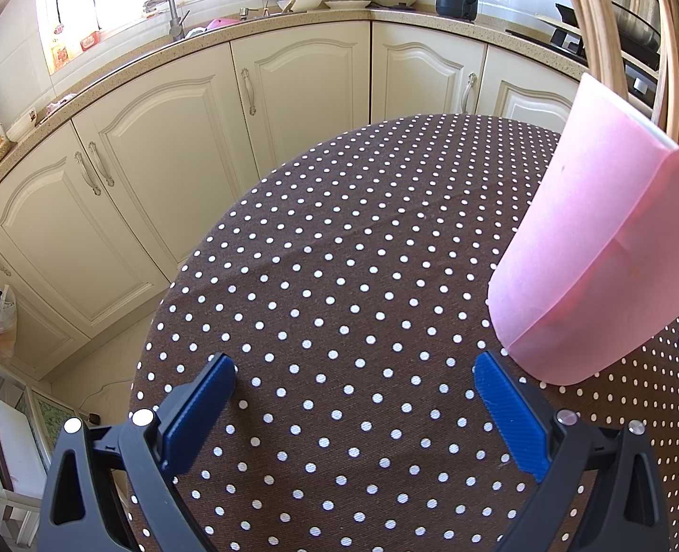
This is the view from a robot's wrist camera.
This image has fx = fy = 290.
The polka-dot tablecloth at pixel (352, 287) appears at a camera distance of one hundred thirty-seven millimetres.
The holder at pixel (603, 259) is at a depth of fifty-seven millimetres.
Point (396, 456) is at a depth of ninety-four millimetres.
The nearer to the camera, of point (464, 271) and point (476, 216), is point (464, 271).
